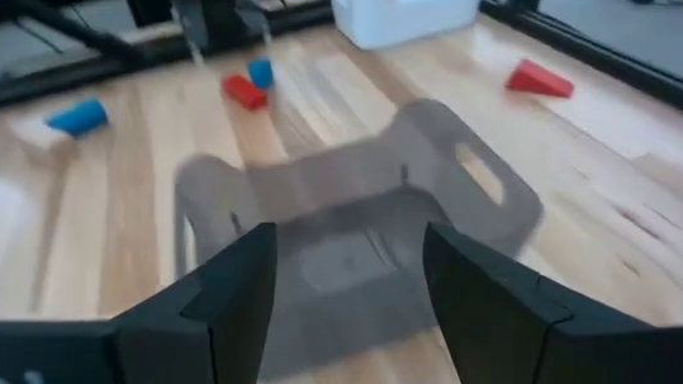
Question: How far forward until the jaws are level with the red block at (531, 79)?
Answer: 0.342 m

Question: Is the red block at (531, 79) to the gripper's left or to its right?
Answer: right

